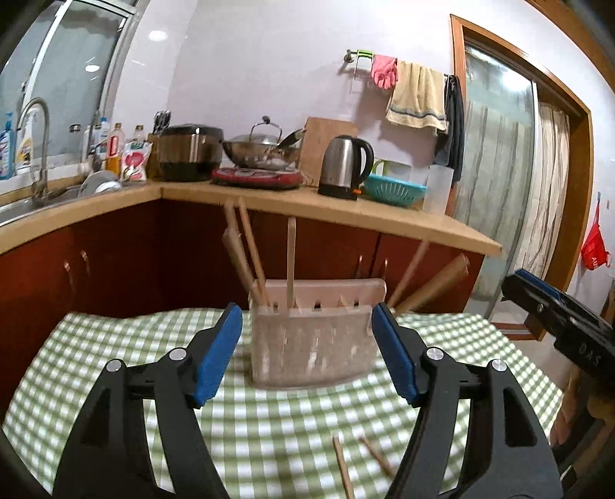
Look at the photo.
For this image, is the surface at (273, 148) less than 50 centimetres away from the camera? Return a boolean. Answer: False
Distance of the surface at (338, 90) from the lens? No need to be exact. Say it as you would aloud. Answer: Ninety-nine centimetres
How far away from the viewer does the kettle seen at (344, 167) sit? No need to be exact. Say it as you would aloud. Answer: Seventy-eight centimetres
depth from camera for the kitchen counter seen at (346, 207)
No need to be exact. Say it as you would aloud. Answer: Sixty-five centimetres
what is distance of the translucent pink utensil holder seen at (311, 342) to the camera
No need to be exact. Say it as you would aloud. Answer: Twenty-six centimetres
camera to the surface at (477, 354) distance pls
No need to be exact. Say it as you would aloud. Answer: Thirty-seven centimetres
